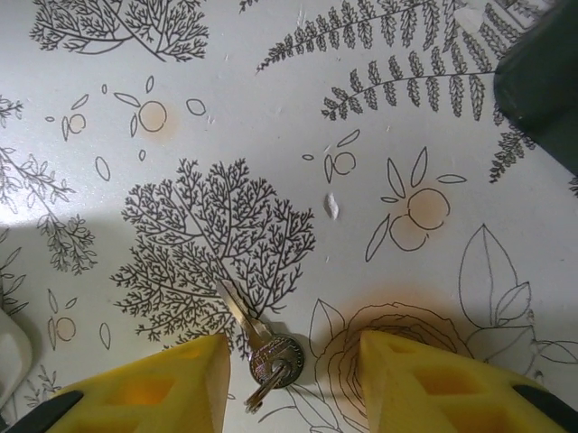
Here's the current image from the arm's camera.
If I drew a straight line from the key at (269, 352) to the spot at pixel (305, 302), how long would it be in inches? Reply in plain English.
The distance from the key at (269, 352) to the spot at pixel (305, 302) is 0.7 in.
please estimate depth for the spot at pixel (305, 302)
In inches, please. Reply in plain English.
The camera sees the spot at pixel (305, 302) at a depth of 3.8 in.
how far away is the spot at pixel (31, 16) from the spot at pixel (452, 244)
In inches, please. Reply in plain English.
The vector from the spot at pixel (452, 244) to the spot at pixel (31, 16) has a length of 5.6 in.
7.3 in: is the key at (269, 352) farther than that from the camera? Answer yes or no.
No
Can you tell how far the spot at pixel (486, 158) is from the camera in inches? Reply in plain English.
From the lens, the spot at pixel (486, 158) is about 3.4 in away.
